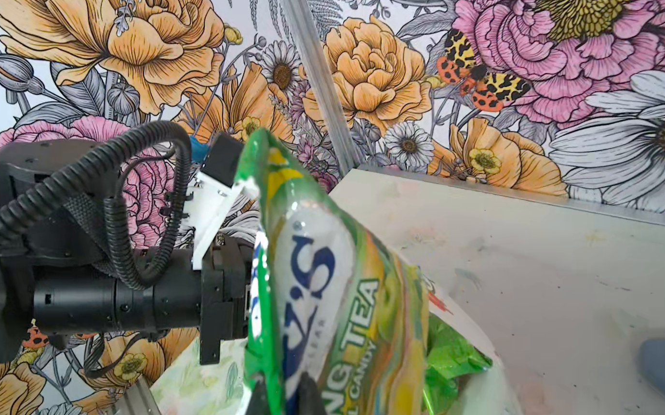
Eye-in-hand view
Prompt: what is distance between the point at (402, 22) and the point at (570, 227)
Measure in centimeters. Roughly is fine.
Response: roughly 44 centimeters

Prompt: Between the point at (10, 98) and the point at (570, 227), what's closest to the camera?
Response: The point at (10, 98) is closer.

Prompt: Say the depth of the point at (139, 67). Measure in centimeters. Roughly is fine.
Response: Roughly 53 centimeters.

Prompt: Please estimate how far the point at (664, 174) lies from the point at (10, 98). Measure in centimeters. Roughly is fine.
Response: Just about 96 centimeters.

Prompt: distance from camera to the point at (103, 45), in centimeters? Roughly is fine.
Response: 49 centimeters or so.

